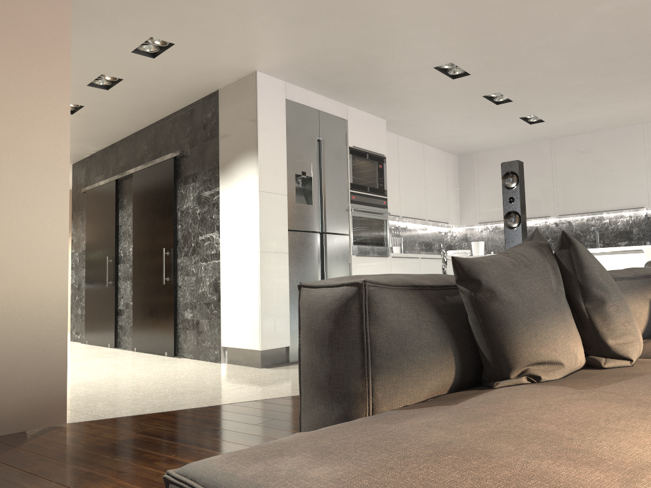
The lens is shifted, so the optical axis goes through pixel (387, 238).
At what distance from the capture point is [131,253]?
6431 millimetres

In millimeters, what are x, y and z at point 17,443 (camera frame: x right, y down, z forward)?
(-1667, 927, 2522)

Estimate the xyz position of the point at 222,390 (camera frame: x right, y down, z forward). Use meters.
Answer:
(-1.08, 1.00, 3.67)

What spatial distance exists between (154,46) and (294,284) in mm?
2210

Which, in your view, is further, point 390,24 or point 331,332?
point 390,24

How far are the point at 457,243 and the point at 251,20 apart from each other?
5331 mm

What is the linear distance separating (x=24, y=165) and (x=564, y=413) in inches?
115

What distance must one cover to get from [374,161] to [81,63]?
2861 millimetres

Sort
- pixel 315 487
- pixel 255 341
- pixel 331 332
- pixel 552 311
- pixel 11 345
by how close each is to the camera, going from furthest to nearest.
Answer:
pixel 255 341
pixel 11 345
pixel 552 311
pixel 331 332
pixel 315 487

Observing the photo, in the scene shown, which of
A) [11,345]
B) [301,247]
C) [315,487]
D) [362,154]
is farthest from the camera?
[362,154]

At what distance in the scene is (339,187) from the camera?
18.2 ft

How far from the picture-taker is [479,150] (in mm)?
7960

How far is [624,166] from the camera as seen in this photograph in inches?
271

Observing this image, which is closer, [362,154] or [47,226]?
[47,226]

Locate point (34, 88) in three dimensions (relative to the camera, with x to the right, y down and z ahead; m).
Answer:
(-1.83, -0.78, 2.90)

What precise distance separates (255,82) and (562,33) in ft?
8.21

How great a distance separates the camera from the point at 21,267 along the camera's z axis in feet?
9.17

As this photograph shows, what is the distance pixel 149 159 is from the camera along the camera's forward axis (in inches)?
243

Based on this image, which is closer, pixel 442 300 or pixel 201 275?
pixel 442 300

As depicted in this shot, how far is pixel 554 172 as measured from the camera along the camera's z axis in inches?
291

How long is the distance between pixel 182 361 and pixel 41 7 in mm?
3247

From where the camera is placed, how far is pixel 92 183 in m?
7.39

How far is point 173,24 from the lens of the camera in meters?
3.87
